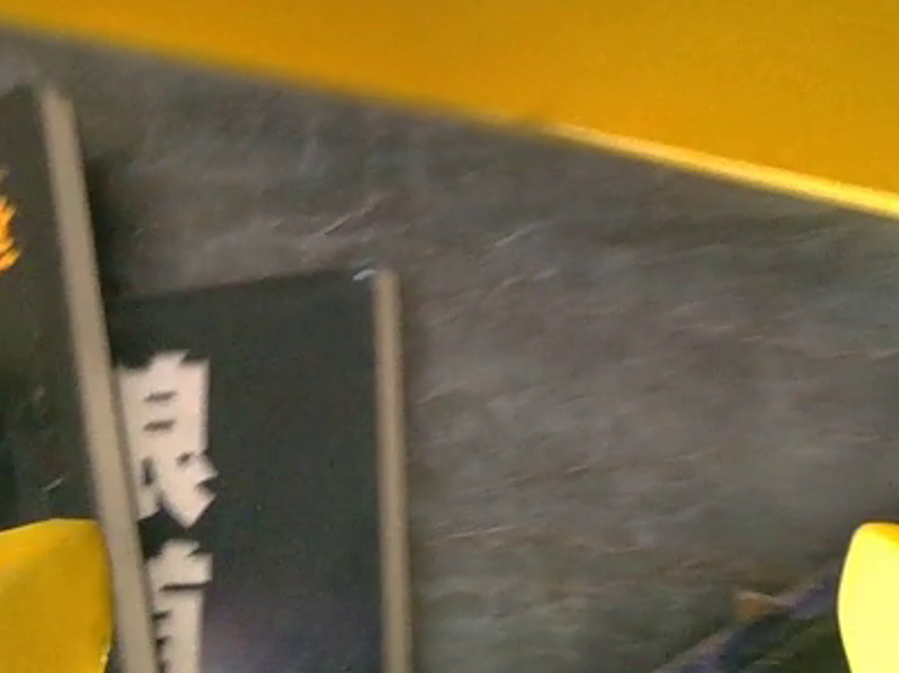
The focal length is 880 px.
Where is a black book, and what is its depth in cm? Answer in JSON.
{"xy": [260, 383], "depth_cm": 22.7}
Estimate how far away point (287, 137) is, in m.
0.27
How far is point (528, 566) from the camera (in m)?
0.21
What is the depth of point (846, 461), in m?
0.20
